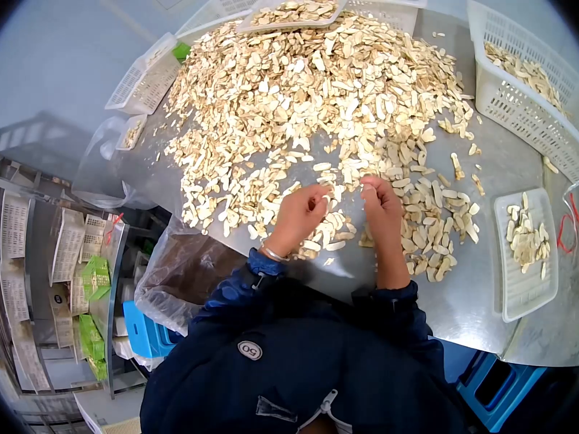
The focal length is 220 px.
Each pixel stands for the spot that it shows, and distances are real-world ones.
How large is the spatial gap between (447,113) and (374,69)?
0.219m

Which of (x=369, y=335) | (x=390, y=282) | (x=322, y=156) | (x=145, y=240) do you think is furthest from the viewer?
(x=145, y=240)

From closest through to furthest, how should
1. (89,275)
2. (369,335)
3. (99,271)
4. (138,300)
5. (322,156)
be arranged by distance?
(369,335) < (322,156) < (138,300) < (99,271) < (89,275)

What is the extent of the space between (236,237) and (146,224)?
2.094m

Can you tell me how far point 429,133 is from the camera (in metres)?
0.405

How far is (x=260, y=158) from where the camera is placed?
0.557 m

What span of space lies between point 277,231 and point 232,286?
4.94 inches

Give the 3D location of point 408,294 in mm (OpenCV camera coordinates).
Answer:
(198, 129, 313)

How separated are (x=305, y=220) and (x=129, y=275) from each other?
1.927 metres

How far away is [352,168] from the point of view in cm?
45.5

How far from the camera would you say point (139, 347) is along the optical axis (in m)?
0.993

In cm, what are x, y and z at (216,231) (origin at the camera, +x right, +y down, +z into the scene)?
(-19.2, 3.9, 56.3)

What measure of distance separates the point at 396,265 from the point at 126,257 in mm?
2069

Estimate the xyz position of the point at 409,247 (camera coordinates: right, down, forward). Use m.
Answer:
(0.234, 0.060, 0.383)

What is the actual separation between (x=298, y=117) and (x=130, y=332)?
1564 millimetres

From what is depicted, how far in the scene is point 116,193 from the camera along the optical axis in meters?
1.280

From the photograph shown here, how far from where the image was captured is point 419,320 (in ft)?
0.948

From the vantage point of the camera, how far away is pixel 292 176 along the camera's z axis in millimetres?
510

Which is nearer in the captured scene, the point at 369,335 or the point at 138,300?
the point at 369,335

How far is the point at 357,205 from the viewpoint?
0.442 metres

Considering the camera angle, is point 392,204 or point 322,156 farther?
point 322,156

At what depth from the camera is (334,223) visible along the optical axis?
447 mm

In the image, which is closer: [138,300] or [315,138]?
[315,138]
